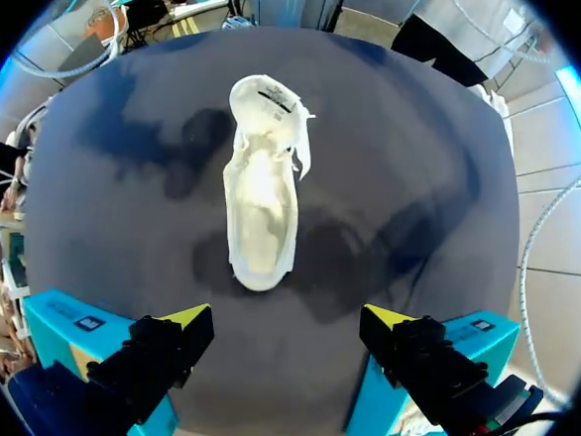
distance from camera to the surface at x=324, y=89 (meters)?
0.327 m
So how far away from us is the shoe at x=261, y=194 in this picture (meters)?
0.217 m
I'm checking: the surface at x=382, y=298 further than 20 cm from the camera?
yes
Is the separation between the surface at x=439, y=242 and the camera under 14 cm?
no
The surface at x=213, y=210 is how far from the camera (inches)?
11.9 in
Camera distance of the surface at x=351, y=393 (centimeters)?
29.7 cm
